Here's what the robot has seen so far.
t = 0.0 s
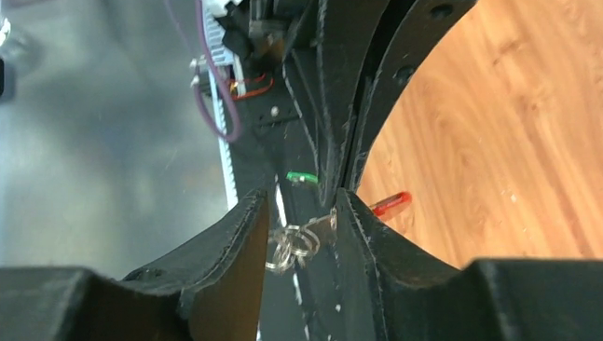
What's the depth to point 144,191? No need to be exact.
That's 0.53 m.
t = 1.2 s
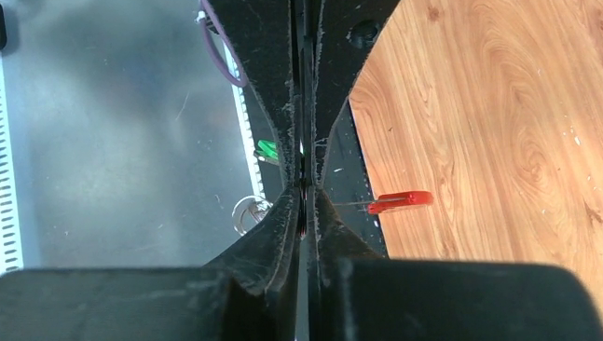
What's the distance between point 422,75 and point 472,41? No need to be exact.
My estimate is 0.06 m.
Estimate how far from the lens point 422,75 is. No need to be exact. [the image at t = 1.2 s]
I'd say 0.43 m.
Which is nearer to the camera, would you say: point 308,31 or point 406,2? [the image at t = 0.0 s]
I'd say point 406,2.
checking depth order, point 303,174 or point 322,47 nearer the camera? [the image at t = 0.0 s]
point 322,47
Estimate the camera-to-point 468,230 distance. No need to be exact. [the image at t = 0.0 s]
Maybe 0.48 m.
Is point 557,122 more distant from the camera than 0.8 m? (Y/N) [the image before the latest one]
N
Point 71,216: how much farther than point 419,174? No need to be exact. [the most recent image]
0.09 m.
